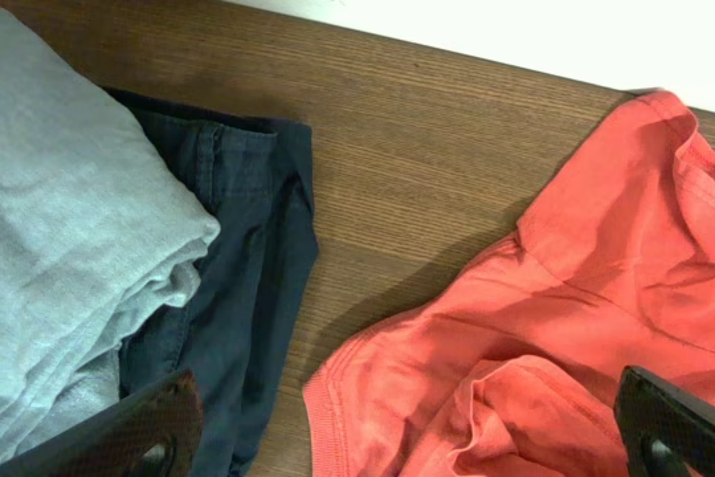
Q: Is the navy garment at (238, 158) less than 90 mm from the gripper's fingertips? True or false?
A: False.
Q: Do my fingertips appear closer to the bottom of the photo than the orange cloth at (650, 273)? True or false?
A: True.
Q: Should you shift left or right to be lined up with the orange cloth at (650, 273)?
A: right
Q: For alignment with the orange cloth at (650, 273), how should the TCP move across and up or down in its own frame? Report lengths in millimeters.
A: 160 to the right, 74 down
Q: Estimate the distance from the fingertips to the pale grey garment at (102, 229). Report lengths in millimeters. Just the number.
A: 177
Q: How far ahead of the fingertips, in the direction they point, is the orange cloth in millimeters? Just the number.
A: 176
